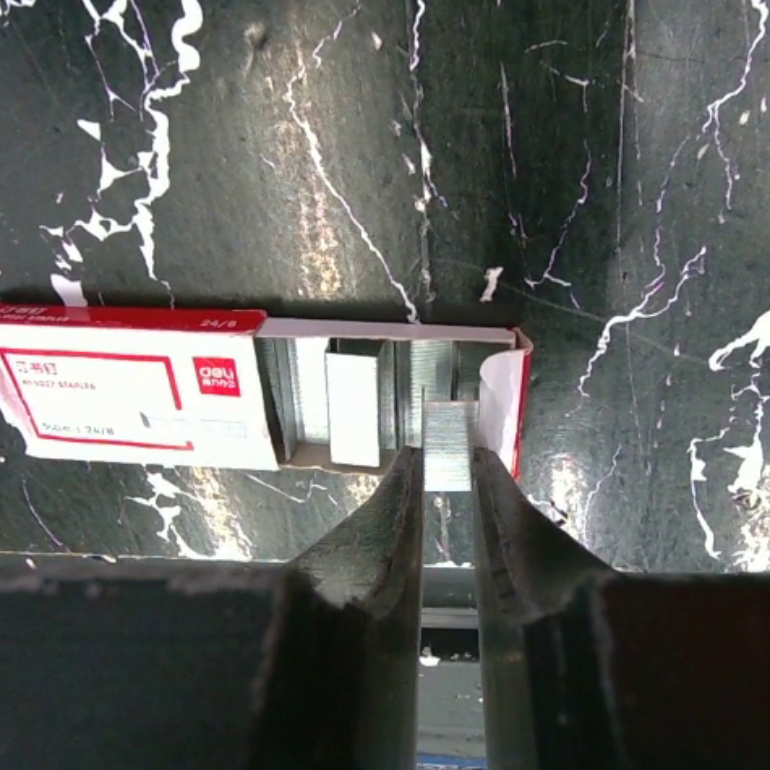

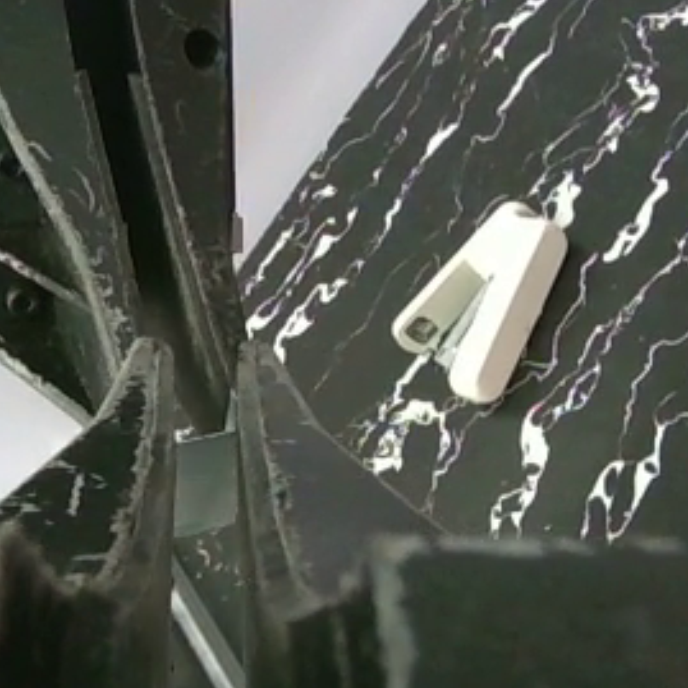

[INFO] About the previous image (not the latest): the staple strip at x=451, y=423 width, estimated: 1.2 cm
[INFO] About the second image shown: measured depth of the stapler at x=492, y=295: 53.5 cm
